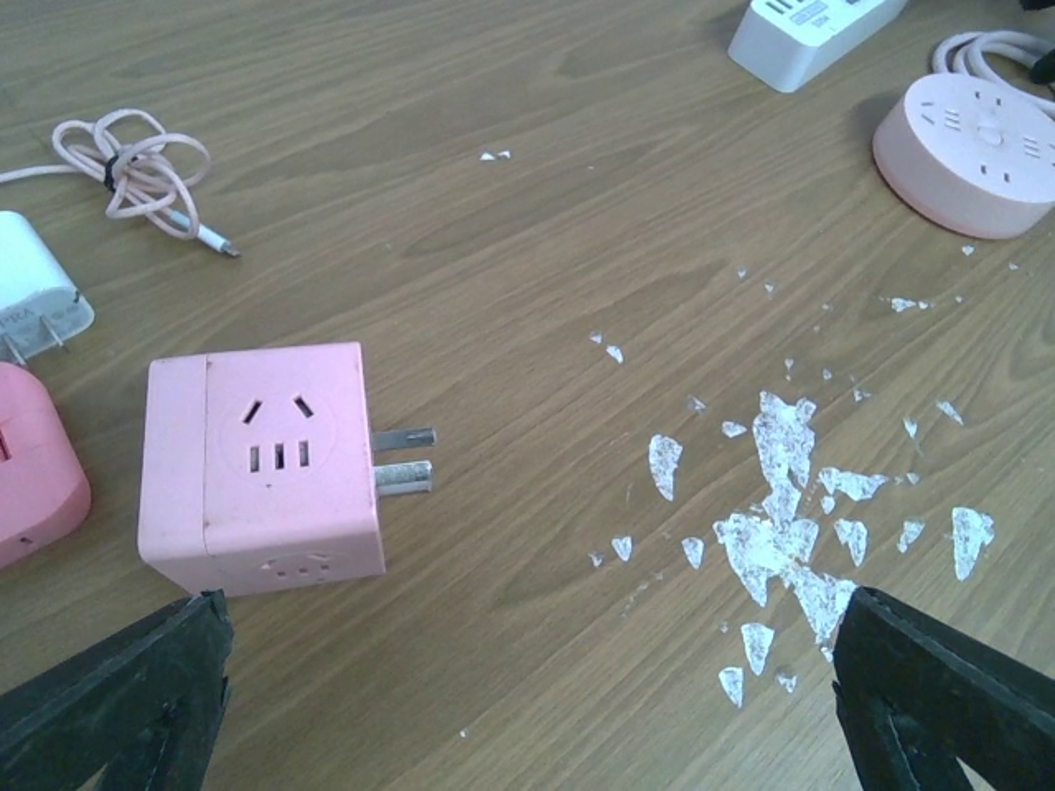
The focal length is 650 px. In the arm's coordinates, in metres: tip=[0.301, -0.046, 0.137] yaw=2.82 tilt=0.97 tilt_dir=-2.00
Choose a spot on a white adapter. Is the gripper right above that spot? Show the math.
White adapter: at (788, 40)
Going straight down, the gripper lands at: (470, 704)
Offset right in the picture ≈ 0.165 m
Offset up in the picture ≈ 0.339 m
Picture right, in the arm's axes = (cos(yaw), sin(yaw)) = (cos(2.82), sin(2.82)) = (-0.949, 0.316)
Picture up, in the arm's axes = (-sin(yaw), cos(yaw)) = (-0.316, -0.949)
Move = offset right · picture right + offset up · picture up = 0.165 · (-0.949, 0.316) + 0.339 · (-0.316, -0.949) = (-0.264, -0.270) m
Goal = tip + move = (0.301, -0.046) + (-0.264, -0.270) = (0.037, -0.316) m
Length of the move = √((-0.264)² + (-0.270)²) = 0.378 m
Lined up (within 0.02 m)? 0.378 ≥ 0.02, so no
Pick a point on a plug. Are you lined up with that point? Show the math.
Plug: at (266, 485)
Going straight down, the gripper lands at: (470, 704)
Offset right in the picture ≈ -0.060 m
Offset up in the picture ≈ 0.047 m
Picture right, in the arm's axes = (cos(yaw), sin(yaw)) = (cos(2.82), sin(2.82)) = (-0.949, 0.316)
Picture up, in the arm's axes = (-sin(yaw), cos(yaw)) = (-0.316, -0.949)
Move = offset right · picture right + offset up · picture up = -0.060 · (-0.949, 0.316) + 0.047 · (-0.316, -0.949) = (0.042, -0.064) m
Goal = tip + move = (0.301, -0.046) + (0.042, -0.064) = (0.343, -0.110) m
Length of the move = √(0.042² + (-0.064)²) = 0.077 m
Lined up (within 0.02 m)? 0.077 ≥ 0.02, so no
